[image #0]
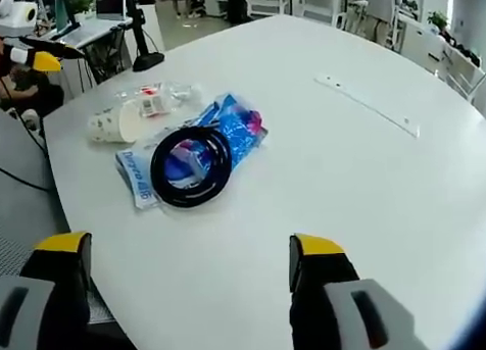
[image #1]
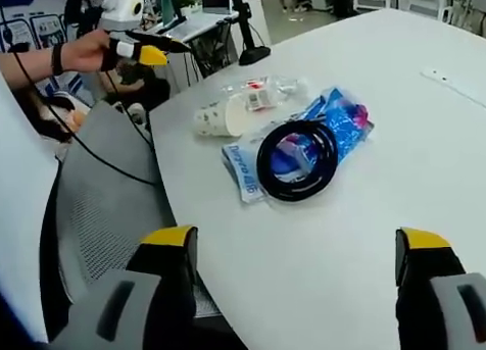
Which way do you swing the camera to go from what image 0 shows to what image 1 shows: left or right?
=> Left
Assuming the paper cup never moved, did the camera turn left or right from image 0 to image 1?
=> Left
